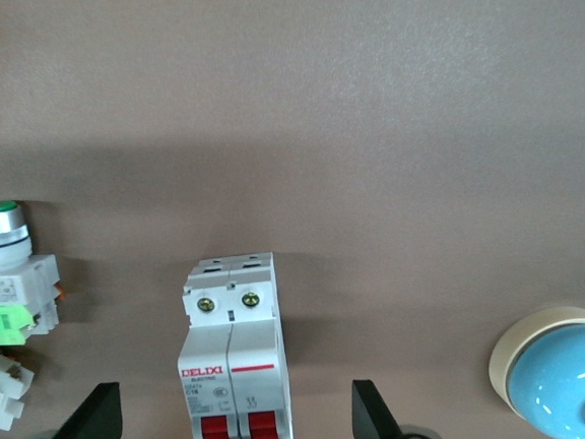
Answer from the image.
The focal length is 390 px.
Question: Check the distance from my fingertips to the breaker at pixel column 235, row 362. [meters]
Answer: 0.033 meters.

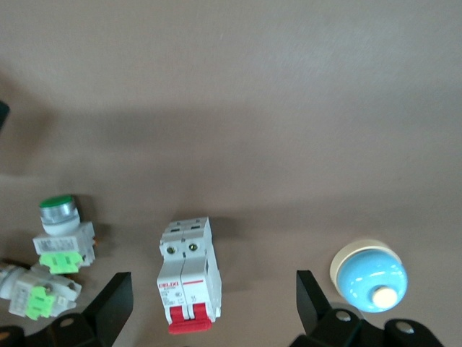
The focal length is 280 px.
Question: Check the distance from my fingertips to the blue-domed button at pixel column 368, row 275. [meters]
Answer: 0.150 meters.

